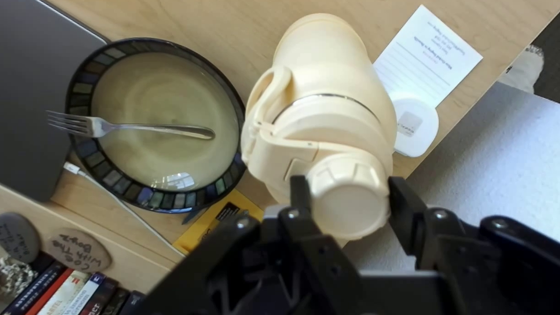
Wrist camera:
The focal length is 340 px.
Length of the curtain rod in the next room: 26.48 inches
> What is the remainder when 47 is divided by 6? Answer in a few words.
The remainder is 5.
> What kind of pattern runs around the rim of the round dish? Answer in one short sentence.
The rim has a mosaic-like pattern of small blocks separated by dark lines.
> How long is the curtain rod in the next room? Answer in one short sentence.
The curtain rod in the next room is 26.48 inches long.
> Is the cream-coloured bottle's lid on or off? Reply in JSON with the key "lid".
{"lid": "on"}
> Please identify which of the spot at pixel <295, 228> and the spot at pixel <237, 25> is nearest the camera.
The spot at pixel <295, 228>
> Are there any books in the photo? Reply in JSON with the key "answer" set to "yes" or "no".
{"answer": "yes"}
